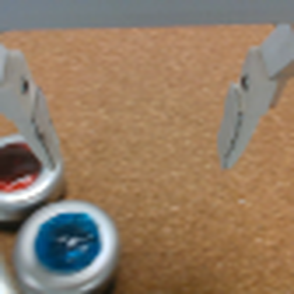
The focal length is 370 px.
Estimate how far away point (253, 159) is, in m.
0.348
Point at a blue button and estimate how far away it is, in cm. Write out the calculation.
Pixel: (68, 243)
Edge pixels: (36, 243), (99, 243)
Size in pixels = 99 - 36 = 63 px
True size ≈ 3.9 cm
Depth = focal length · true size / size in pixels = 370 · 3.9 / 63 = 22.9 cm
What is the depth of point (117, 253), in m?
0.245
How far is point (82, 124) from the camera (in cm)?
35.5
